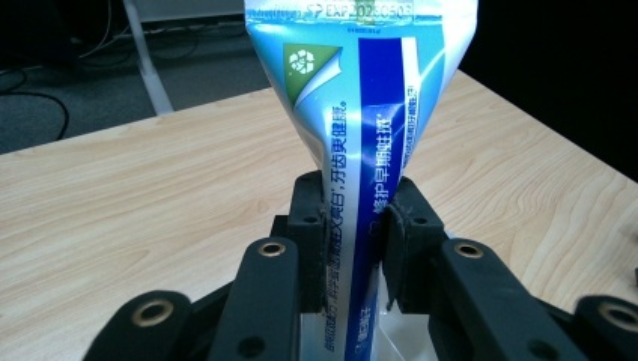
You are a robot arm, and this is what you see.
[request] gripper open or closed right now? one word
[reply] Closed
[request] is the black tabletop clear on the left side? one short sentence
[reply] The tabletop is light wood, not black, and its left side looks clear.
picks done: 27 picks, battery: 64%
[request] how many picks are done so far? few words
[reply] 27 picks
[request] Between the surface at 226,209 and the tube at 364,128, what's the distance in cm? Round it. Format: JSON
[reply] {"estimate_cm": 26}
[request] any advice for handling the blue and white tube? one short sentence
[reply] Use light force so the soft tube doesn't get squashed and squeeze out its contents.
